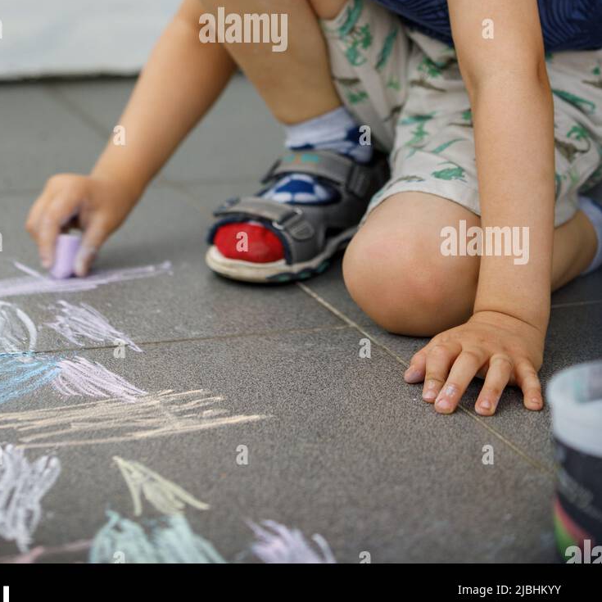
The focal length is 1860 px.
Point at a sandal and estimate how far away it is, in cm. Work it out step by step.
Position in the image: (301, 219)
Opposite edges: (216, 271), (387, 159)
Span in pixels = √((387 − 216)² + (271 − 159)²) = 204 px
Physical span ≈ 14.8 cm
Distance = focal length × physical span / span in pixels = 1860 × 14.8 / 204 = 134.9 cm
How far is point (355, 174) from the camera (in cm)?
138.4
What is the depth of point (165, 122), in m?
1.407
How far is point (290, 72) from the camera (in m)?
1.364
